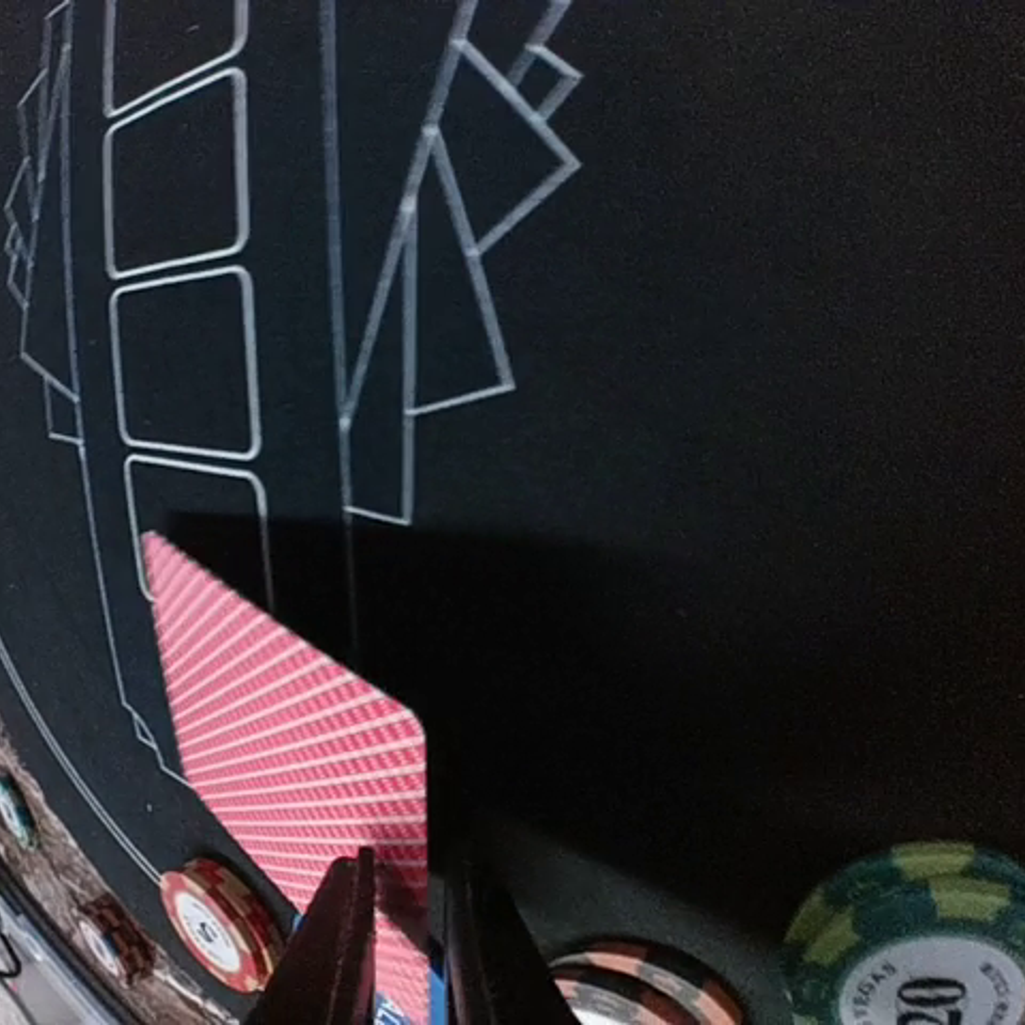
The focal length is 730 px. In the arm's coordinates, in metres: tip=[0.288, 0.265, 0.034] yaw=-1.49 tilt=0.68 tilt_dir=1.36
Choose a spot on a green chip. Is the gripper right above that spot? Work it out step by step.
Green chip: pixel (951, 949)
Where the gripper would land: (415, 880)
Error right in the picture ≈ 0.072 m
Error up in the picture ≈ 0.007 m (as if seen from straight overhead; perspective puts the point's pixel below the landing spot)
Picture right, in the arm's axes = (cos(yaw), sin(yaw)) = (cos(-1.49), sin(-1.49)) = (0.081, -0.997)
Picture up, in the arm's axes = (-sin(yaw), cos(yaw)) = (0.997, 0.081)
Move = error right · picture right + error up · picture up = 0.072 · (0.081, -0.997) + 0.007 · (0.997, 0.081) = (0.013, -0.071) m
New position = tip + move = (0.288, 0.265) + (0.013, -0.071) = (0.301, 0.194) m
Distance to move = √(0.013² + (-0.071)²) = 0.072 m
Lined up (within 0.02 m)? 0.072 ≥ 0.02, so no
